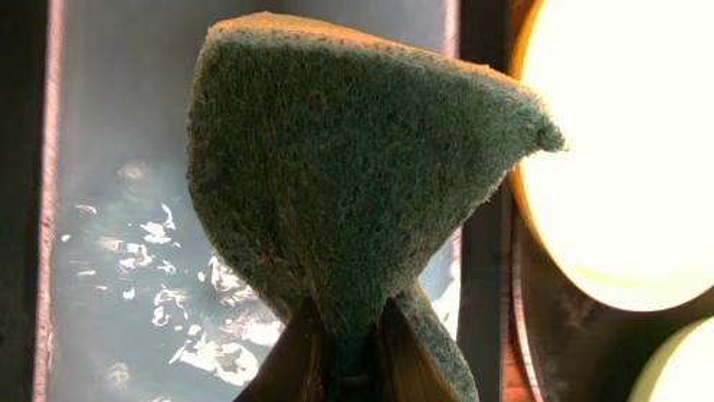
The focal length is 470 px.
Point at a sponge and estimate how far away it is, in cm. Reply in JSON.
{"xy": [363, 134], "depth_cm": 8.0}
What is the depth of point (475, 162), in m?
0.086
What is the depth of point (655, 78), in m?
0.236
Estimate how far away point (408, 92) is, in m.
0.079
